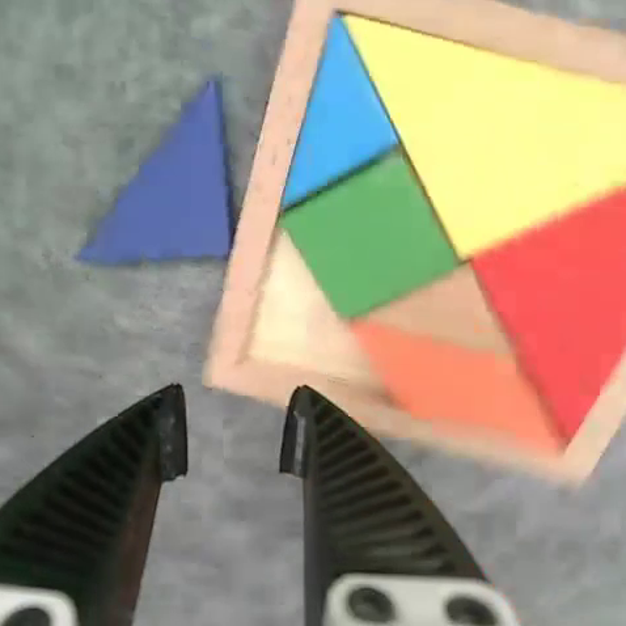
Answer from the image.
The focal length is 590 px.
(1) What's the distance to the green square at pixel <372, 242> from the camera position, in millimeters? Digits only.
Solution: 162
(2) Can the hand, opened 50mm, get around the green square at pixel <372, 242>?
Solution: Yes
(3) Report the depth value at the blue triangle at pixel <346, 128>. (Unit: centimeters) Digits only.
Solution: 15.1
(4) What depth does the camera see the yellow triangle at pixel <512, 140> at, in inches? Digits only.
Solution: 5.9
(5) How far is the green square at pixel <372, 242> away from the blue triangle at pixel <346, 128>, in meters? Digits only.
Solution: 0.031
